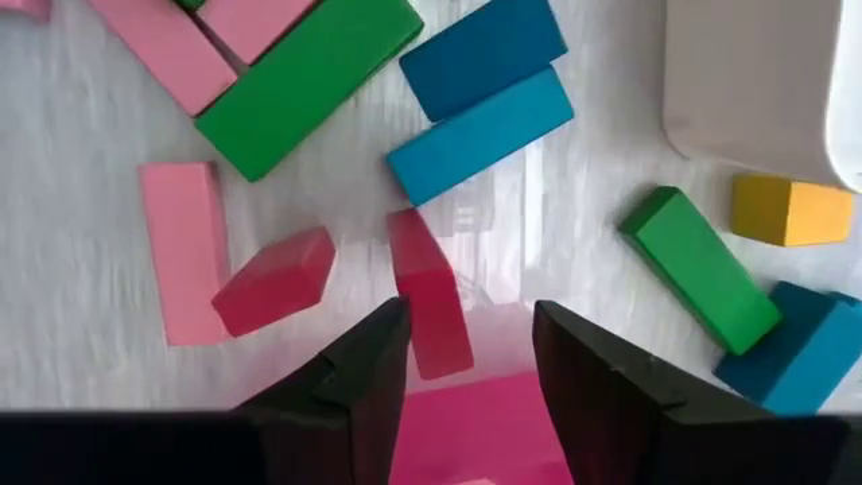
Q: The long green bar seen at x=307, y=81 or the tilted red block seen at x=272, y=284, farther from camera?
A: The long green bar sits farther back.
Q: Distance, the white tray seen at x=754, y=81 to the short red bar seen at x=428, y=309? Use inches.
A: Estimated: 5.2in.
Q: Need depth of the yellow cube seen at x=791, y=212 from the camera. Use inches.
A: 7.2in.
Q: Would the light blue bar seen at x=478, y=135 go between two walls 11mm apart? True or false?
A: false
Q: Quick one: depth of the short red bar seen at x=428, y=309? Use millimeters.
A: Approximately 112mm.
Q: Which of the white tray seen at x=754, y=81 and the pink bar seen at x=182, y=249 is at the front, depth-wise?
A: The white tray is closest.
